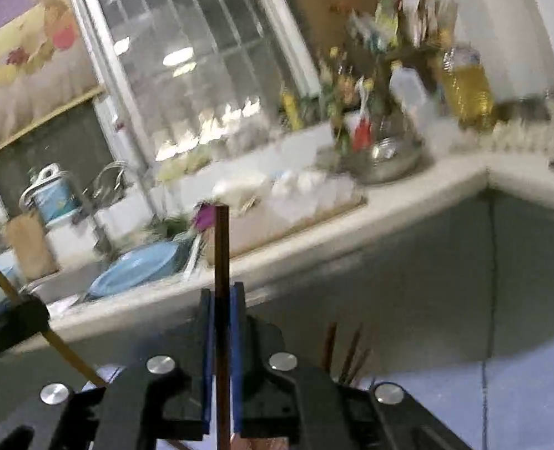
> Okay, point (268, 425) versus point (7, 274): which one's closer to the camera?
point (268, 425)
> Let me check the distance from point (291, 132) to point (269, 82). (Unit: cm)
32.6 cm
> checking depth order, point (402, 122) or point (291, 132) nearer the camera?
point (402, 122)
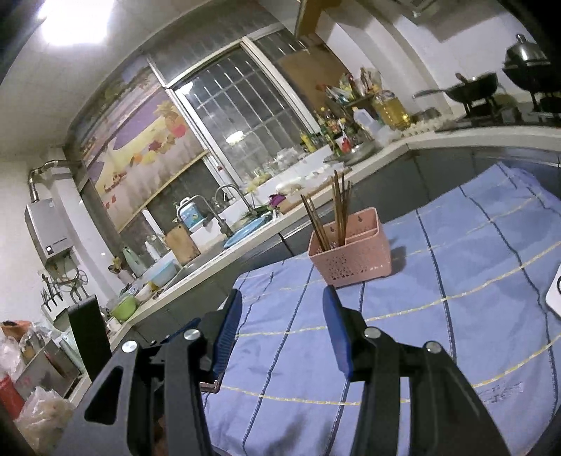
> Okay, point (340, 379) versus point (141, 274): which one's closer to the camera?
point (340, 379)
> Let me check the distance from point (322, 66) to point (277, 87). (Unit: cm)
40.5 cm
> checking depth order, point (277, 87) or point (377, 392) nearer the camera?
point (377, 392)
